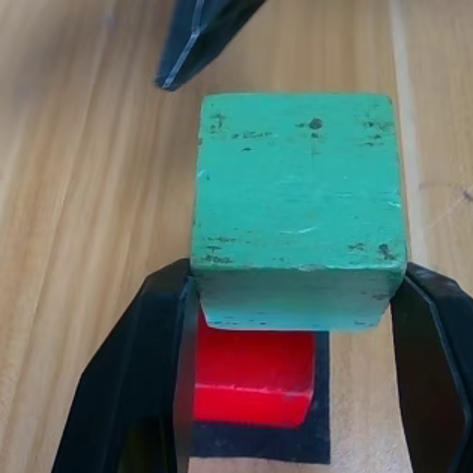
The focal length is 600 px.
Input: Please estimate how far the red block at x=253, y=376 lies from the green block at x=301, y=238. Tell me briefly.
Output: Looks like 6.8 cm.
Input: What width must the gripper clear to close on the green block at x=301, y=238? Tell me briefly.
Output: Best guess: 3.7 cm.
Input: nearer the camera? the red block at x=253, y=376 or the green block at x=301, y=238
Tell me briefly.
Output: The closer one is the green block.
